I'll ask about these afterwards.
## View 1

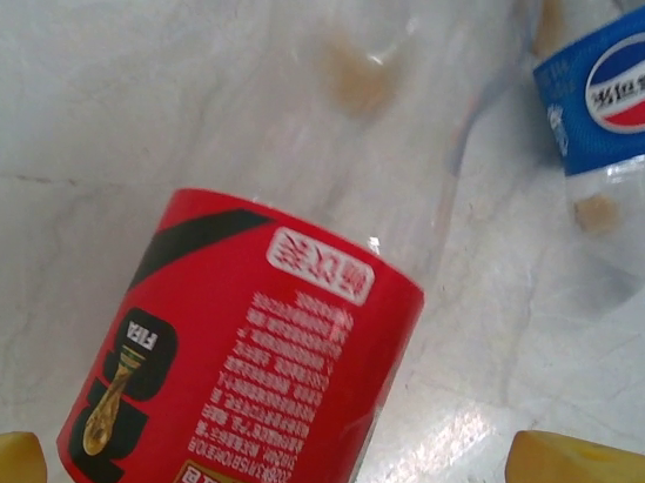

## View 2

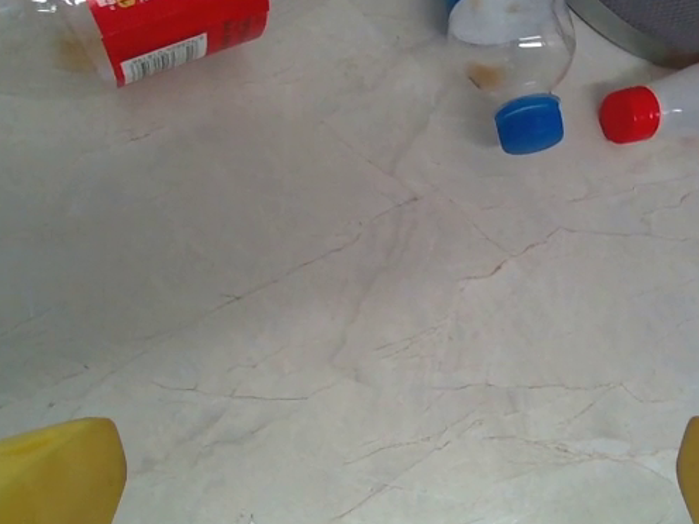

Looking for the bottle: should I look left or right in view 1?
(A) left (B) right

(A) left

